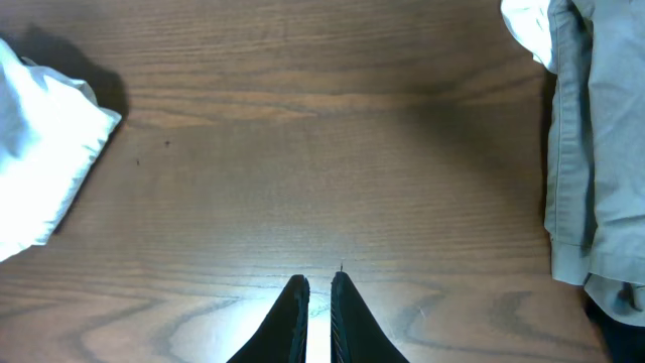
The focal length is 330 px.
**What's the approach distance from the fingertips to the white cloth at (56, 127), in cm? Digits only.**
24.7

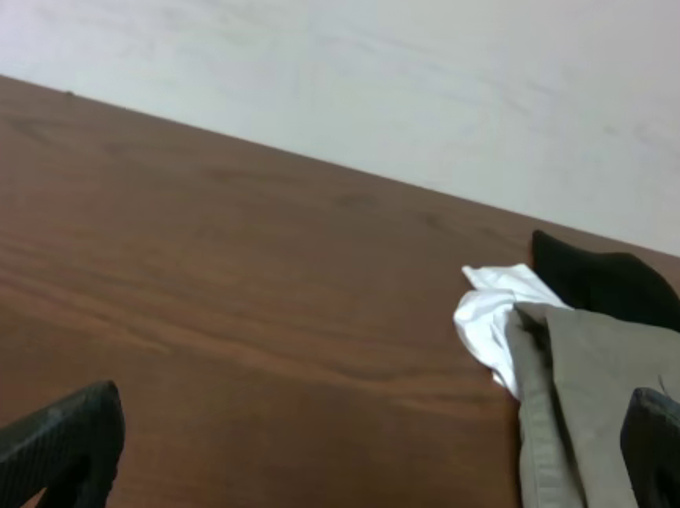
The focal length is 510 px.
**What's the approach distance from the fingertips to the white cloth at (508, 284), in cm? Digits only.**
33.7

